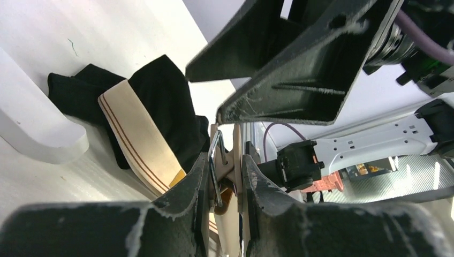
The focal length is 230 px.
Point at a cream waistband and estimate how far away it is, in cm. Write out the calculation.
Location: (140, 136)
Edges: (121, 150), (157, 128)
Apparent span = √((157 − 121)² + (150 − 128)²) = 42 px
True span ≈ 3.5 cm
Distance from the camera = focal length × true span ÷ apparent span = 230 × 3.5 ÷ 42 = 19.2 cm
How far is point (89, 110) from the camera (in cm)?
19.6
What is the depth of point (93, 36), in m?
0.241
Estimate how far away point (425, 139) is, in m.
0.391
